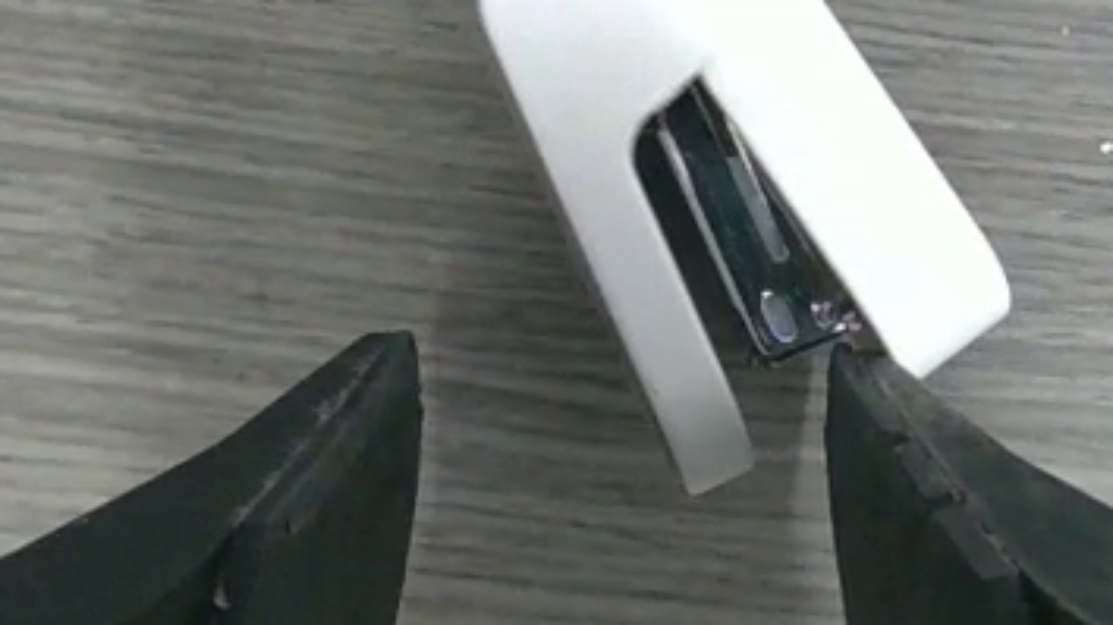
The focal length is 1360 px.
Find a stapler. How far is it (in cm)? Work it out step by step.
Position in the image: (775, 237)
Endpoints: (563, 214), (867, 62)
Apparent size = √((867 − 563)² + (214 − 62)²) = 340 px
Real size ≈ 3.6 cm
Depth = focal length × real size / apparent size = 1360 × 3.6 / 340 = 14.4 cm
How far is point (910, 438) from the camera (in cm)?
11.1
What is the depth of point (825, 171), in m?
0.14
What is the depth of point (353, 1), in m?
0.16
